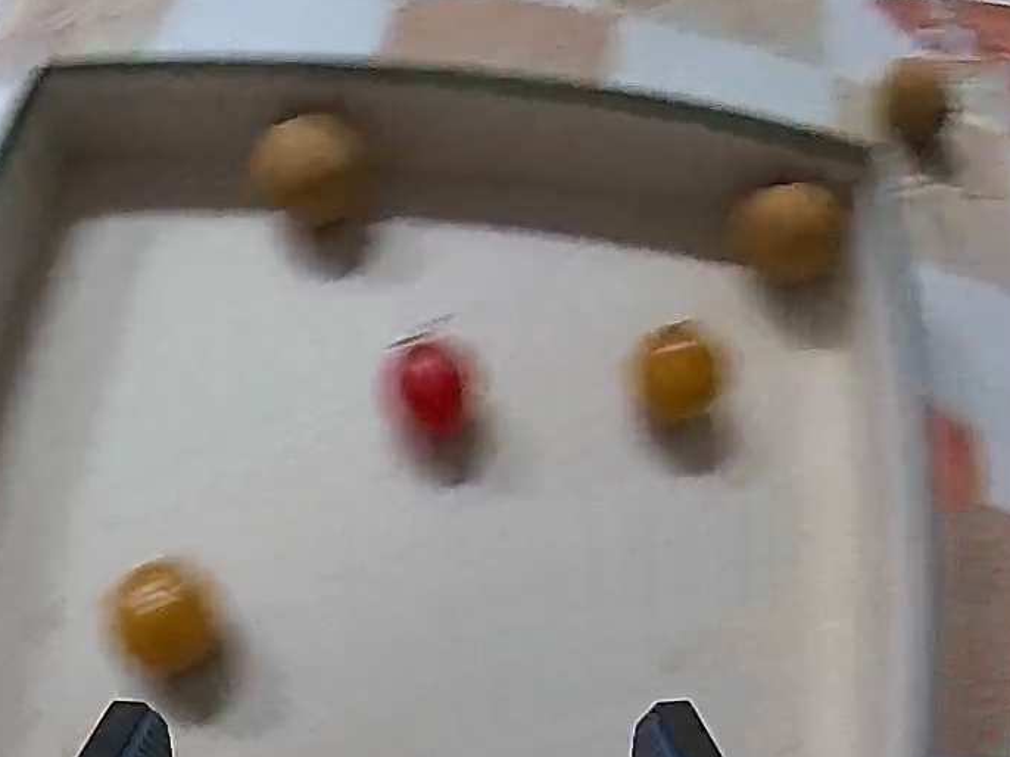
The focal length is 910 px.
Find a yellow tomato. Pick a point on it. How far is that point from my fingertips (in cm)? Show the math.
Where the fingertips would meet: at (399, 718), depth ≈ 13.1 cm
Yellow tomato: at (676, 376), depth ≈ 18.1 cm
Ahead = object depth − fingertip depth = 18.1 − 13.1 = 5.0 cm
Right of the fingertips ≈ 5.7 cm
Down from the fingertips ≈ -5.7 cm
Distance = √(ahead² + right² + down²) = √(5.0² + 5.7² + (-5.7)²) = 9.5 cm
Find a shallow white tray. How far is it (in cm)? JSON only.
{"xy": [887, 420], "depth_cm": 17.6}
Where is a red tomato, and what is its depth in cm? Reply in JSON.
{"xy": [430, 386], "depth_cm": 18.1}
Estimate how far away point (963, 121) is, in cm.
22.7
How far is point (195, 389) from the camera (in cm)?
20.1
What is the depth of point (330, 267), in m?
0.210
